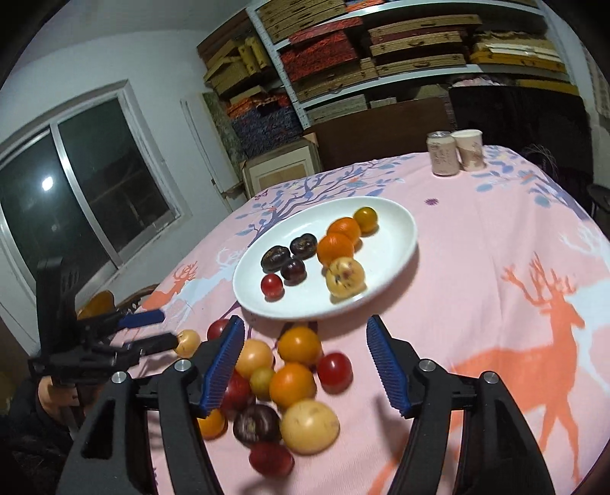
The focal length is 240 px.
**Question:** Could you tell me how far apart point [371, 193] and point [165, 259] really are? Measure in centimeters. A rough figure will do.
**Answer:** 131 centimetres.

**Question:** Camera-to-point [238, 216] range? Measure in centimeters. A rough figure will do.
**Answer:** 67 centimetres.

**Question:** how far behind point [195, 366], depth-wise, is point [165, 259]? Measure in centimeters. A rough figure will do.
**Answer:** 121 centimetres.

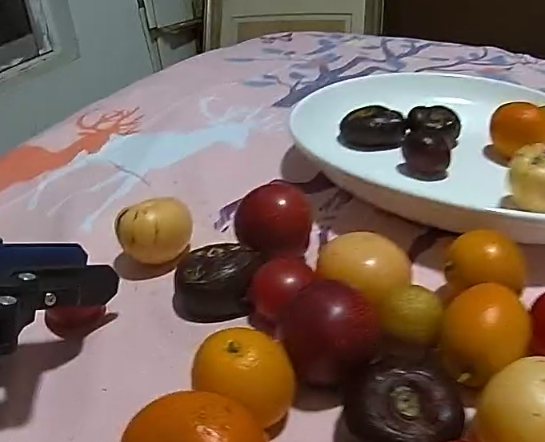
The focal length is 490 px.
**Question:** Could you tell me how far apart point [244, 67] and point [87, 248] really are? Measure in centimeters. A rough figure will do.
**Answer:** 41 centimetres.

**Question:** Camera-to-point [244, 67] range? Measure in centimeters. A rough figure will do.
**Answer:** 62 centimetres.

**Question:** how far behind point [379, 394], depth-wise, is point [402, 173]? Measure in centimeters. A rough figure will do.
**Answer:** 16 centimetres.

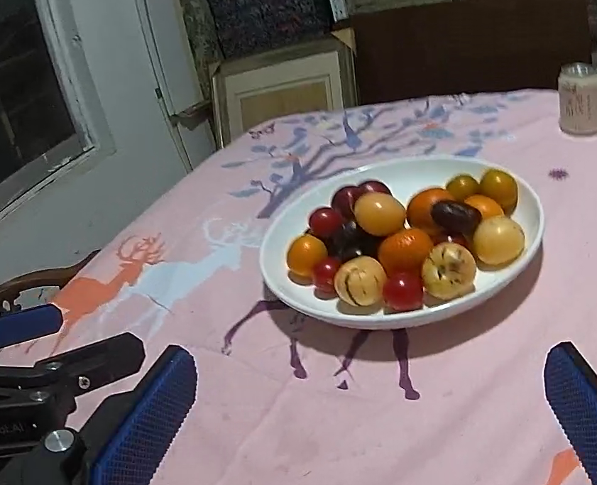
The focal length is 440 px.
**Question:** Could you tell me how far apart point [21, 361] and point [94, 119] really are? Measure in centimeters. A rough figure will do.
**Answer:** 127 centimetres.

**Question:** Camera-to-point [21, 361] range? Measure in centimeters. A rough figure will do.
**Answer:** 40 centimetres.

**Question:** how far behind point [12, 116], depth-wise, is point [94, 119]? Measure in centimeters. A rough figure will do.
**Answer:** 22 centimetres.

